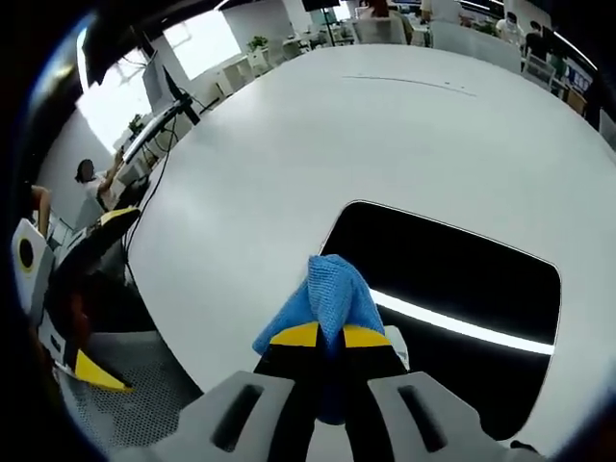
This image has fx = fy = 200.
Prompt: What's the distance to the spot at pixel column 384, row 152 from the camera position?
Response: Approximately 208 mm

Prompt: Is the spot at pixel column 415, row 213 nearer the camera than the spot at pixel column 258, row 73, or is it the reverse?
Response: The spot at pixel column 415, row 213

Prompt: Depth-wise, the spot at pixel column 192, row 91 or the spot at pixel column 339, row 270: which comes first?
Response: The spot at pixel column 339, row 270

